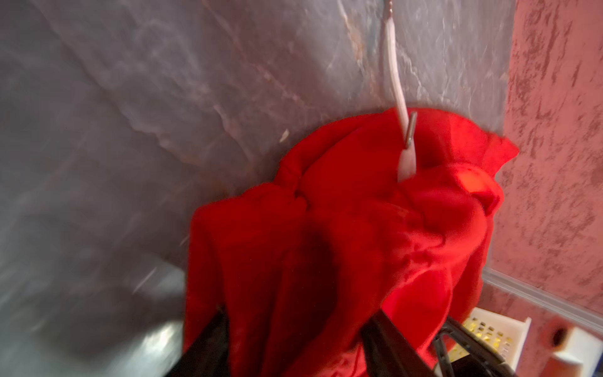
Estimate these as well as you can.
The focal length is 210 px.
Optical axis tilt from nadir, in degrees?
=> 41
